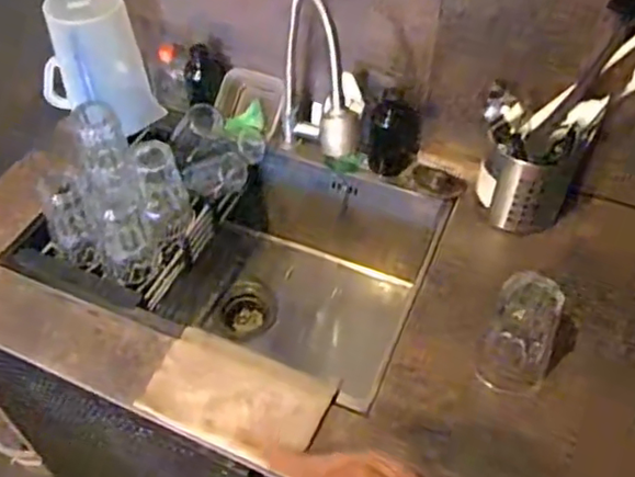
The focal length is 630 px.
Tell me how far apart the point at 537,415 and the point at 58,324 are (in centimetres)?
61.2

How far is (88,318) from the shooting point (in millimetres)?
842

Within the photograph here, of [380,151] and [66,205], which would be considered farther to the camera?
[380,151]

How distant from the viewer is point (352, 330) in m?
1.39

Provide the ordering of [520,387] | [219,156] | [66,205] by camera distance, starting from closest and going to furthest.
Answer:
[520,387], [66,205], [219,156]

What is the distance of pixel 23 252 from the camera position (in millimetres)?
938

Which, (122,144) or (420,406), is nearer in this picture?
(420,406)

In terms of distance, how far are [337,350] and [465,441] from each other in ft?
2.08

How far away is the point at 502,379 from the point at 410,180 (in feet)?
1.16

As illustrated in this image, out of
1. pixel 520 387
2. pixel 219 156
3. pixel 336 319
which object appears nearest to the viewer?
pixel 520 387

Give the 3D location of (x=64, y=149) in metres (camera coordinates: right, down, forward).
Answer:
(-0.375, -0.131, 0.911)

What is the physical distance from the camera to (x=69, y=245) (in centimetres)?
92.5

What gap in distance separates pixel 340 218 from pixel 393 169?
13.9 cm

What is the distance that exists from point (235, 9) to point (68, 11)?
0.884 ft

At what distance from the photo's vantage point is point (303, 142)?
1.05 meters

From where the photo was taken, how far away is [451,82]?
0.94m

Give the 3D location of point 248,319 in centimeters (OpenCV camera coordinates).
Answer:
(-12.8, 14.9, 117.0)

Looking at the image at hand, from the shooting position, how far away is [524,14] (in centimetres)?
85.7

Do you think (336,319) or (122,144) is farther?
(336,319)

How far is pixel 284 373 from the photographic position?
808 millimetres

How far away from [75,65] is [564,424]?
0.85 metres

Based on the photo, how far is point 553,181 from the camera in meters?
0.84

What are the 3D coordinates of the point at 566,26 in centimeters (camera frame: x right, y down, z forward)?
(32.9, -28.1, 84.7)
